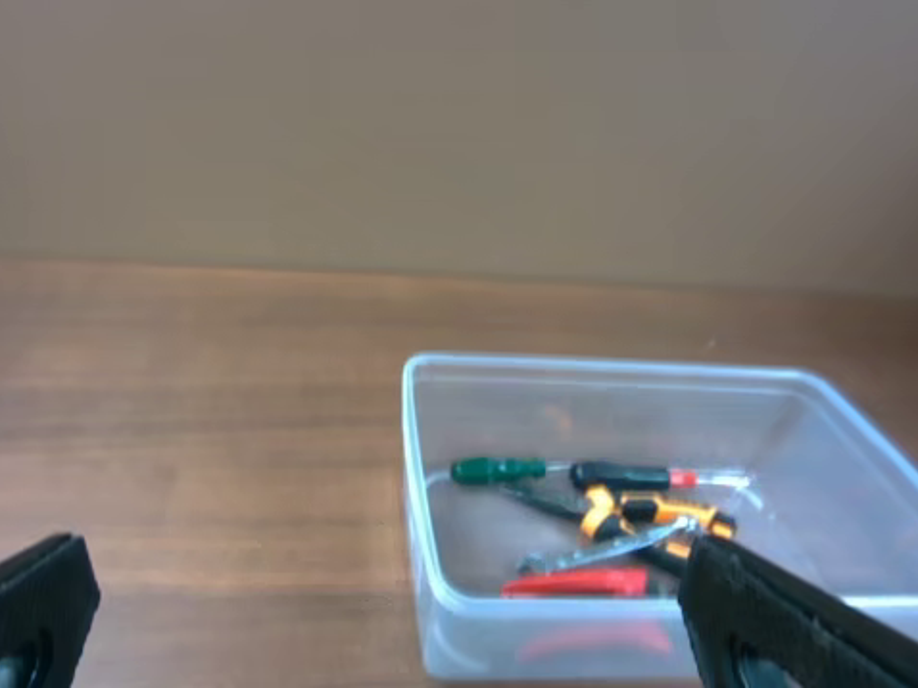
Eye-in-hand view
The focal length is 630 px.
Across and up/down, how far is the red-handled pliers from where the TCP is pointing, in millimeters?
right: 121 millimeters / down: 230 millimeters

If we only count the gripper's forward direction, how far is the red-handled pliers from the fingertips, in millimeters?
about 212 millimeters

